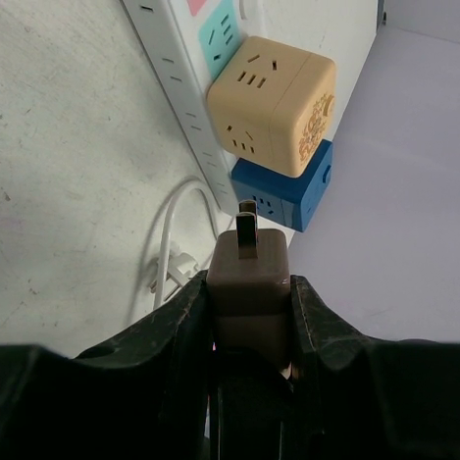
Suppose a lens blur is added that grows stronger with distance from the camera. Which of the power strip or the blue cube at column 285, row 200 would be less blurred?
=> The power strip.
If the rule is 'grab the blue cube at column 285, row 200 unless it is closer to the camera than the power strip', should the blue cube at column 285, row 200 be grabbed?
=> Yes.
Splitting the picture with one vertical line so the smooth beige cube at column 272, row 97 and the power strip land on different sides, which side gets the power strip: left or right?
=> Left.
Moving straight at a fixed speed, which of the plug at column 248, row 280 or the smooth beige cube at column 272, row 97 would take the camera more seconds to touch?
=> The smooth beige cube.
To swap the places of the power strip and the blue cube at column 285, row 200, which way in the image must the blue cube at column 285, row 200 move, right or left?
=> Left.
